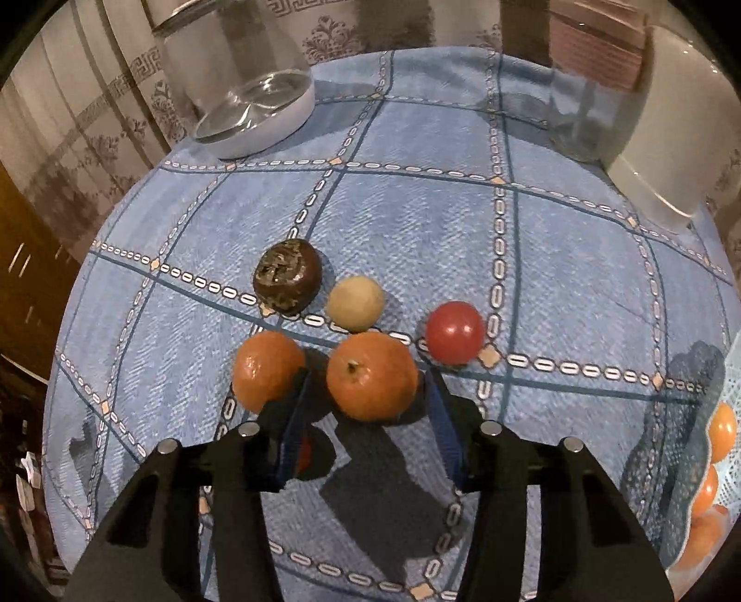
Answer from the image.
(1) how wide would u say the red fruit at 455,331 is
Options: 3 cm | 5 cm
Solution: 3 cm
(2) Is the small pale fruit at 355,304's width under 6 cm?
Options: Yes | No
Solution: Yes
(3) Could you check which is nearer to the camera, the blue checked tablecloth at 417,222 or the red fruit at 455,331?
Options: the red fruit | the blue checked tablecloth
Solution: the red fruit
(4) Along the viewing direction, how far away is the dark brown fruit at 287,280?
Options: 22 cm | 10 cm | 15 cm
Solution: 15 cm
